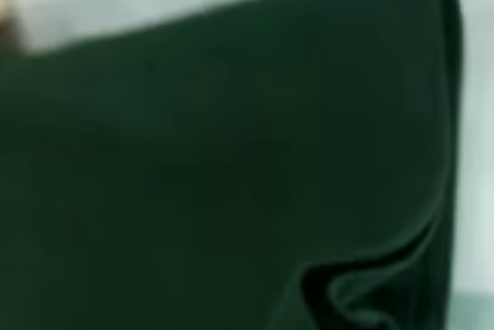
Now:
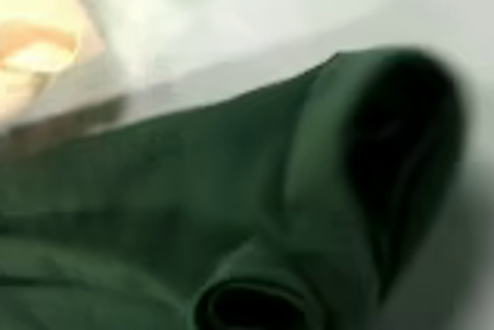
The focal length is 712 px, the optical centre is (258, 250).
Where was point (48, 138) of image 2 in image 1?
out of view
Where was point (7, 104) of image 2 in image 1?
out of view
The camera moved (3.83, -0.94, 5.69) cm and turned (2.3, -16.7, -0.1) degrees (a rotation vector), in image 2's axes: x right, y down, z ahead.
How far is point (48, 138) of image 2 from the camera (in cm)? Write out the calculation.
In image 1: out of view, so can't triangulate
Depth ≈ 34.4 cm
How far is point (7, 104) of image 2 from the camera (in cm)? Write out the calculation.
In image 1: out of view, so can't triangulate
Depth ≈ 30.3 cm
